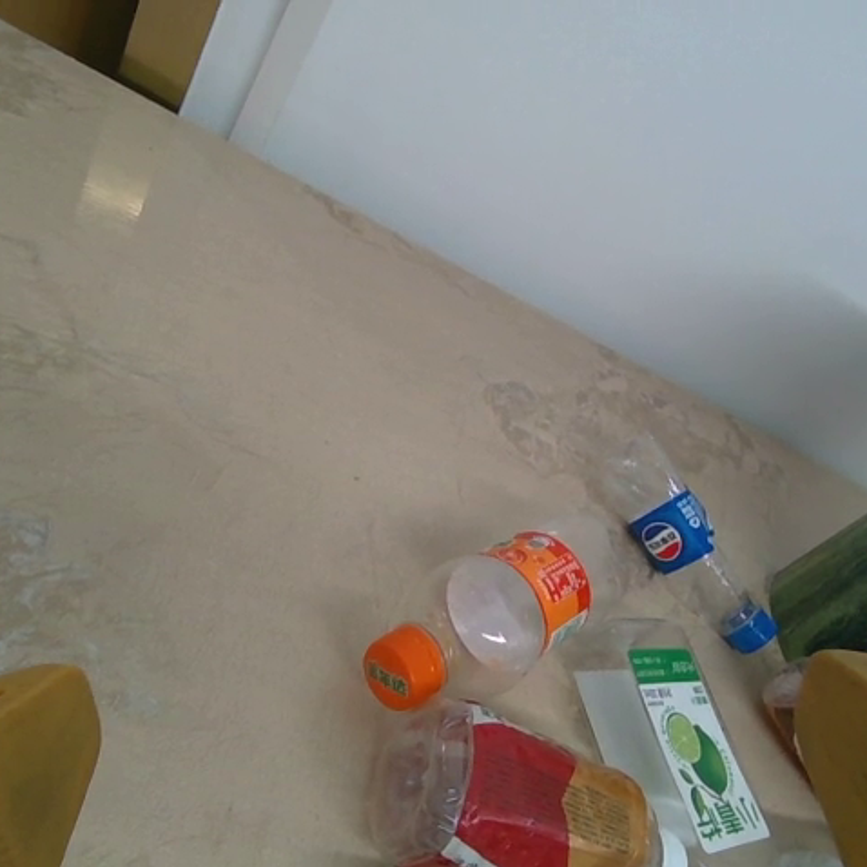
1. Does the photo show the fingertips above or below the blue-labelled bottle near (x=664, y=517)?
Below.
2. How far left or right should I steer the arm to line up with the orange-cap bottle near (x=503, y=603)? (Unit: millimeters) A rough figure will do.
29 mm right.
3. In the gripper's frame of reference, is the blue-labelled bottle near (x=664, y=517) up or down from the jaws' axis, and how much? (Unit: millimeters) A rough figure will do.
182 mm down.
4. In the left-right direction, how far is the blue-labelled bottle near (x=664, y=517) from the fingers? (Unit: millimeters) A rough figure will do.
148 mm right.
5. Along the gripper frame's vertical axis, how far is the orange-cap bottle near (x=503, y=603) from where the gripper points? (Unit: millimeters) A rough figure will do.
133 mm down.
